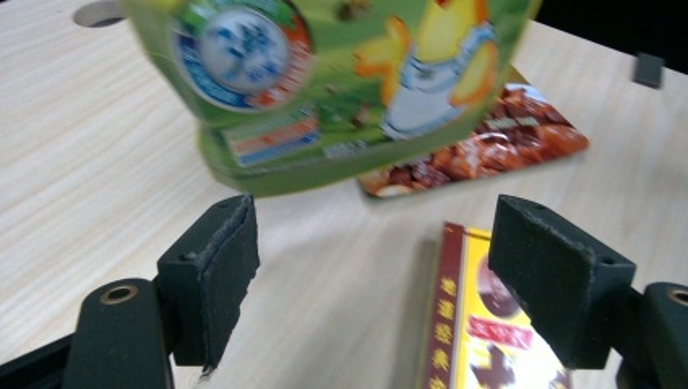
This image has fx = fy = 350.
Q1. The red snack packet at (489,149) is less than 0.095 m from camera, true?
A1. nope

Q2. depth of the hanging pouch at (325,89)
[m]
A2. approximately 0.131 m

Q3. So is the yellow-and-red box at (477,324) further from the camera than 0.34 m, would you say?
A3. nope

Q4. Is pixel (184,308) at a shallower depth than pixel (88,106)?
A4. yep

